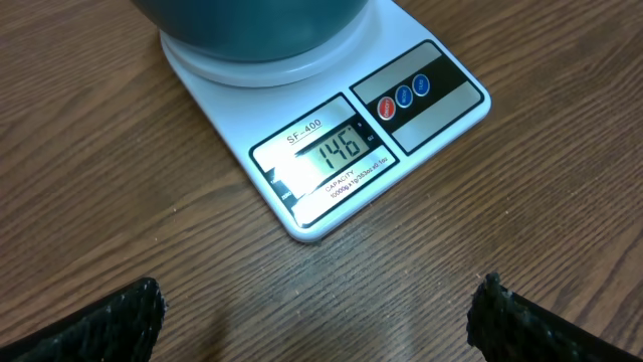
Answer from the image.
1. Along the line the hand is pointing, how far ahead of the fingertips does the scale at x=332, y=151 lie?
10.4 centimetres.
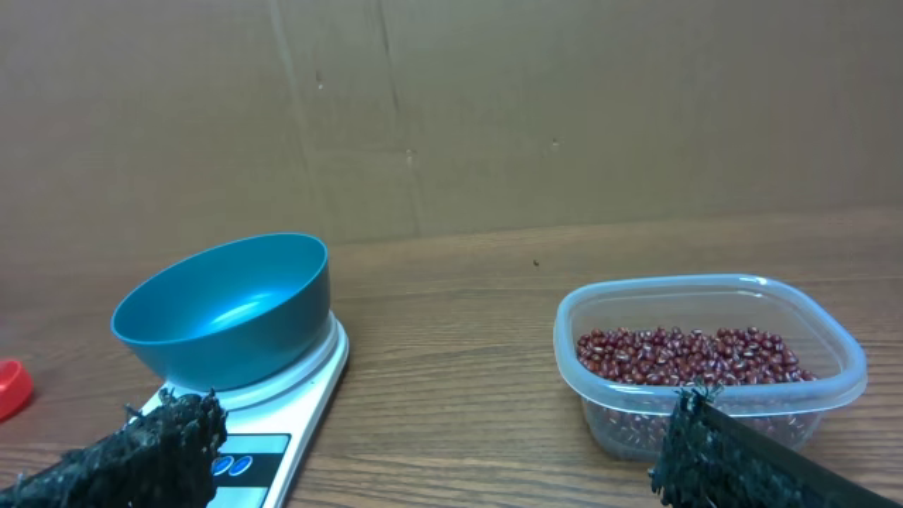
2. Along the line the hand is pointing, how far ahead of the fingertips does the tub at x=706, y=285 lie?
21.1 centimetres.
